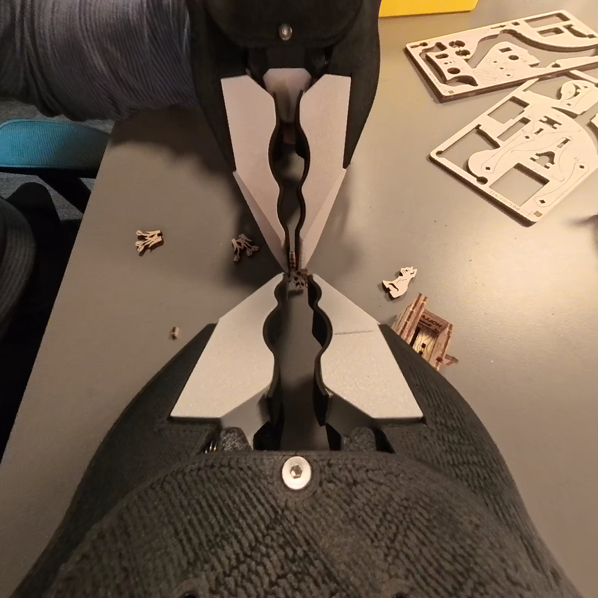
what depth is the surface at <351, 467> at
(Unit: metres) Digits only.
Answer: 0.051
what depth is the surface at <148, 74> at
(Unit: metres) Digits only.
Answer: 0.217
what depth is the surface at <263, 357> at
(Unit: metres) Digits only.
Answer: 0.082
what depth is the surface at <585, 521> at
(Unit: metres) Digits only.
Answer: 0.116
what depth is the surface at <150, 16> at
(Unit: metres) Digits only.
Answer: 0.190
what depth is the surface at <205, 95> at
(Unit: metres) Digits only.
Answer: 0.123
